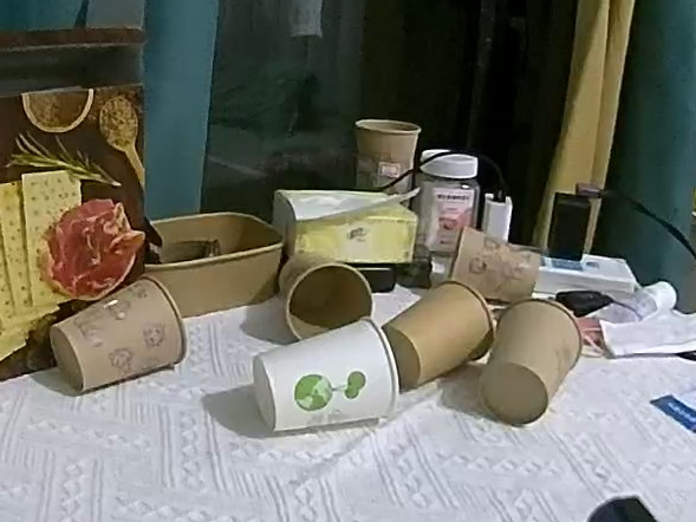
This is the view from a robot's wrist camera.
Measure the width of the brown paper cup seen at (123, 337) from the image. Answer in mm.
61

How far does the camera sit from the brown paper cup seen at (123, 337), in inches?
20.2

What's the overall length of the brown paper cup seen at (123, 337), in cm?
9.7

